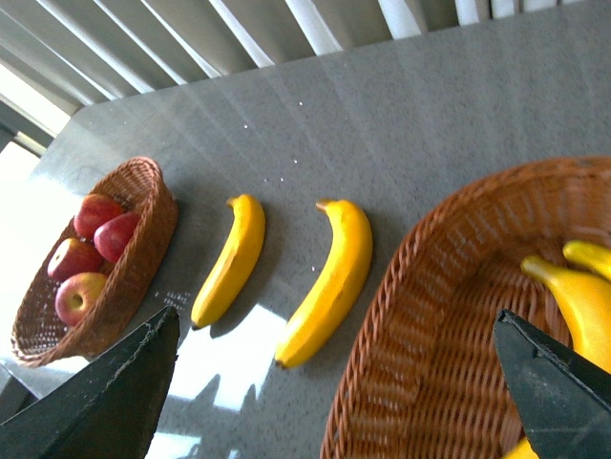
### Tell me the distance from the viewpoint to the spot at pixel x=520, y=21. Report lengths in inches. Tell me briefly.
It's 18.0 in away.

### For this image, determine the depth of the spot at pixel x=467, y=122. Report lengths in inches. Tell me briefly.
That's 16.5 in.

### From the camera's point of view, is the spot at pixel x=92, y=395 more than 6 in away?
No.

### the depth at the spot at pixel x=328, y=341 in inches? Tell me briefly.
Roughly 14.5 in from the viewpoint.

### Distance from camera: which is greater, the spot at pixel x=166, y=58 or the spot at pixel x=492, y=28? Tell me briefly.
The spot at pixel x=166, y=58, I'd say.

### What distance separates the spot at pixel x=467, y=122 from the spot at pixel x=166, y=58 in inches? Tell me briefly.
roughly 25.4 in

